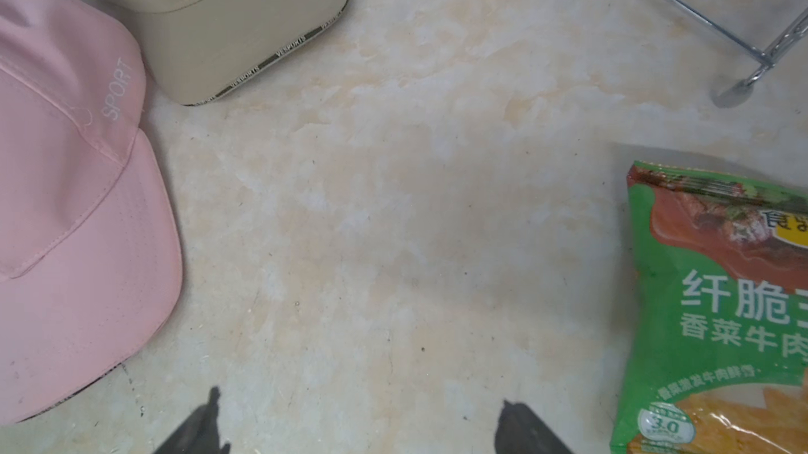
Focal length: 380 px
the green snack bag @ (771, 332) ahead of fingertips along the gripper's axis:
0.054 m.
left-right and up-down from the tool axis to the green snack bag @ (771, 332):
Right 0.165 m, down 0.028 m.
